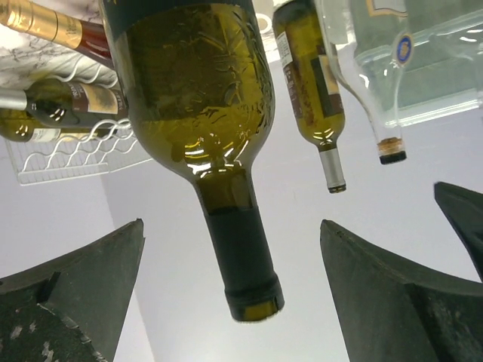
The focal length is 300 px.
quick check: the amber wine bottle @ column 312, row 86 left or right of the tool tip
Easy: right.
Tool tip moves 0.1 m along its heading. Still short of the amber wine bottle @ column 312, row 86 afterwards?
Yes
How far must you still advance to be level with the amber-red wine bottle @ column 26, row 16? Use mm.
The amber-red wine bottle @ column 26, row 16: 196 mm.
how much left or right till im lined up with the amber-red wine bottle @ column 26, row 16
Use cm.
18.4 cm to the left to line up with the amber-red wine bottle @ column 26, row 16.
